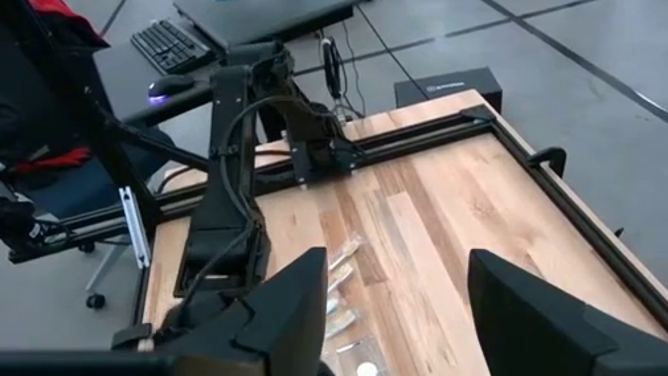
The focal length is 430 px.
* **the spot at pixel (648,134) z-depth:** 2.05 m
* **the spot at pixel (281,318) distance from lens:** 0.07 m
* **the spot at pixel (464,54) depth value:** 2.99 m
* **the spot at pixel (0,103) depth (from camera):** 1.50 m
